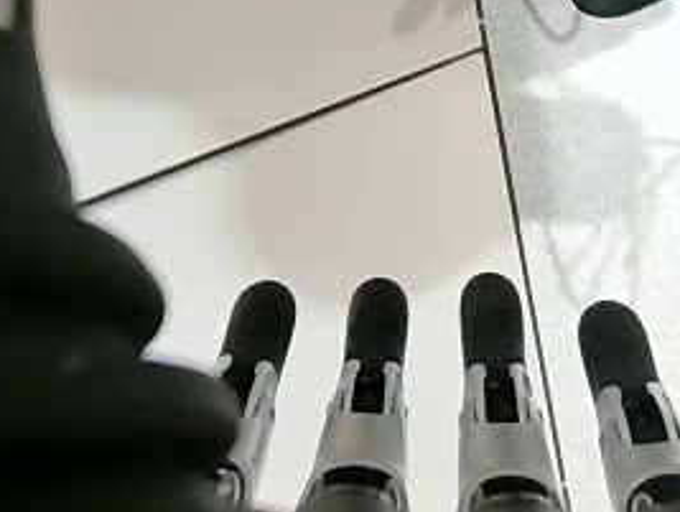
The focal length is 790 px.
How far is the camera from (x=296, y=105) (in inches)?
11.54

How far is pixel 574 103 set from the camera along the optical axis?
56.7 centimetres

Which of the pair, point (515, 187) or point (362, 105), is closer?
point (362, 105)

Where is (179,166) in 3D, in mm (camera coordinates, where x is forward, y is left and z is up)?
(237, 46, 27)

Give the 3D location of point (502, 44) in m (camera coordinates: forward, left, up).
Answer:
(0.573, -0.122, 0.158)

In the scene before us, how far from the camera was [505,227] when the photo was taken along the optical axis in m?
0.516

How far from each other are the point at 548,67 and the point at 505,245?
14.8cm

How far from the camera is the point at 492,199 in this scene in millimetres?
497

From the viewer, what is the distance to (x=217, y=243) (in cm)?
25.1

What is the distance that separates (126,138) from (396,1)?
203 millimetres

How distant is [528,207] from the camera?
1.991 ft

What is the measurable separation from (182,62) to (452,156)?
22.7 centimetres

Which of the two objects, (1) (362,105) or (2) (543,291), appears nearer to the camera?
(1) (362,105)

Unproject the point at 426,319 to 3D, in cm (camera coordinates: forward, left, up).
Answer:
(39.9, -4.4, -3.1)

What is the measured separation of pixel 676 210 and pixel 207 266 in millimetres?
430

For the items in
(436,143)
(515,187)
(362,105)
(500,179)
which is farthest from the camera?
(515,187)

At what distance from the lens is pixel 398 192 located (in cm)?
37.2

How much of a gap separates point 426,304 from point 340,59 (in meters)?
0.136

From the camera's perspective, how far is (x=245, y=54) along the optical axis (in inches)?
10.50

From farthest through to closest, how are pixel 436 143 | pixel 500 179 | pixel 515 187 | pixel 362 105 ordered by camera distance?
pixel 515 187 → pixel 500 179 → pixel 436 143 → pixel 362 105

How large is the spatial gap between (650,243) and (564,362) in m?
0.120

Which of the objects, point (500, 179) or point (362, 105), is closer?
point (362, 105)

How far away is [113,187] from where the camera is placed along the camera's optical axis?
0.697 feet
